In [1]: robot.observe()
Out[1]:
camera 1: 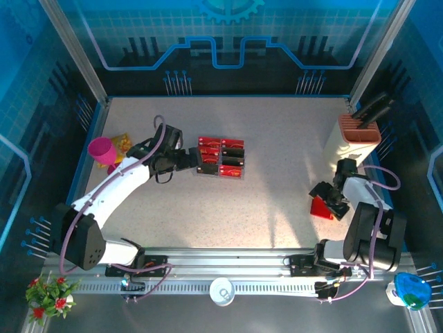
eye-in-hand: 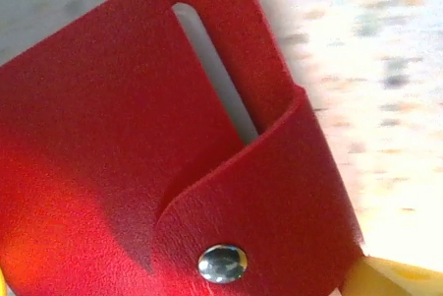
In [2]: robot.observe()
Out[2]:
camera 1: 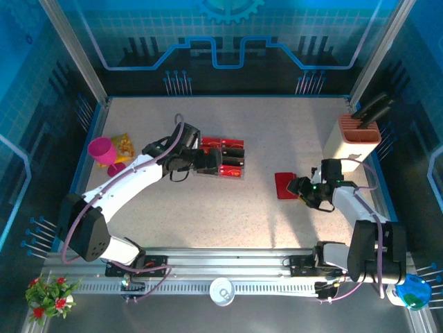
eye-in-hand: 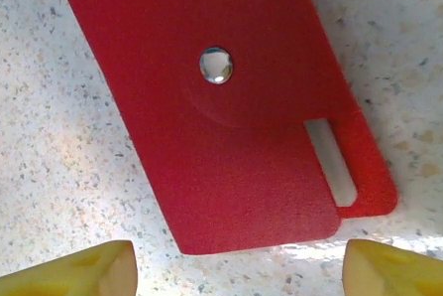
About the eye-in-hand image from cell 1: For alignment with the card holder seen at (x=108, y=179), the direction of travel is left.
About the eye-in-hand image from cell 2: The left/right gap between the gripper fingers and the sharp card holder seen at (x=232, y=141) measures 0.2 cm to the left.
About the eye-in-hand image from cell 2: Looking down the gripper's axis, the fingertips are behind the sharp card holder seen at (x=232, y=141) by 2.9 cm.
